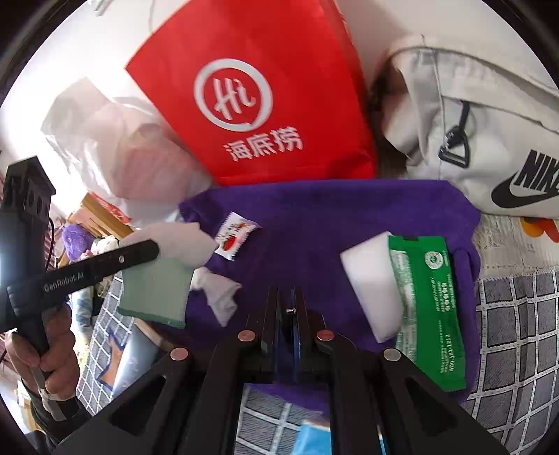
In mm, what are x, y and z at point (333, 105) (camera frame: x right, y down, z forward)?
(43, -116, 160)

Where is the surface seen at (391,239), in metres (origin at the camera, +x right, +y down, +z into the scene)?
(0.089, 0.001, 0.163)

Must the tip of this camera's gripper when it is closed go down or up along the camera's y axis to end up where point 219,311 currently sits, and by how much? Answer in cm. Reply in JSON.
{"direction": "down", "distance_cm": 4.2}

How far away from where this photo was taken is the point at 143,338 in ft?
0.56

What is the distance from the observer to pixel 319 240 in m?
0.23

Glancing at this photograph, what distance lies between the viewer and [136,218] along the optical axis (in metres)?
0.29

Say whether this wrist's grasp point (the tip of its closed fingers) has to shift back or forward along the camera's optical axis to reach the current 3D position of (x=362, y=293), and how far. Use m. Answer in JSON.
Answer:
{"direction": "forward", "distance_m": 0.030}

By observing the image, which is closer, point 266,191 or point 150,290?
point 150,290

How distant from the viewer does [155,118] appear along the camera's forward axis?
0.32 metres

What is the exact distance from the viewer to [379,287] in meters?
0.15

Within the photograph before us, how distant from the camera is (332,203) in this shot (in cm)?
23.3

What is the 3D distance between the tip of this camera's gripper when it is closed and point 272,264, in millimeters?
106

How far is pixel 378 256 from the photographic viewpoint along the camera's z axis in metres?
0.16

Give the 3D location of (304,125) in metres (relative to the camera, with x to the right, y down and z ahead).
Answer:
(0.020, -0.107, 0.185)

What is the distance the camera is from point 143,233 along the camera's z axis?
173mm

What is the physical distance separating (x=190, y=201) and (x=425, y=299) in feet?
1.02

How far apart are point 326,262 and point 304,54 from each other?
19.1 cm

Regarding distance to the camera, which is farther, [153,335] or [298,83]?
[153,335]

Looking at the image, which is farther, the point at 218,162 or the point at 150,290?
the point at 218,162

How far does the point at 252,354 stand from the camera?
2.75 inches

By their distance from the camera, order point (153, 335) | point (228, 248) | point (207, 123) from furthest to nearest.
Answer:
point (228, 248) → point (207, 123) → point (153, 335)

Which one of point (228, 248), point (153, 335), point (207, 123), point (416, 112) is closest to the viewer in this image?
point (416, 112)

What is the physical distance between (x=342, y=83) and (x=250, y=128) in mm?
106

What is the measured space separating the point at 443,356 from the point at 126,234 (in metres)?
1.03

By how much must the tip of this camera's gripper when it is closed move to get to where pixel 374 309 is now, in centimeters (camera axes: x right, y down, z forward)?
(6.6, 1.7, 1.5)

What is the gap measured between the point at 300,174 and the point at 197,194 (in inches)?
6.92

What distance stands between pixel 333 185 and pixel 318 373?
0.20m
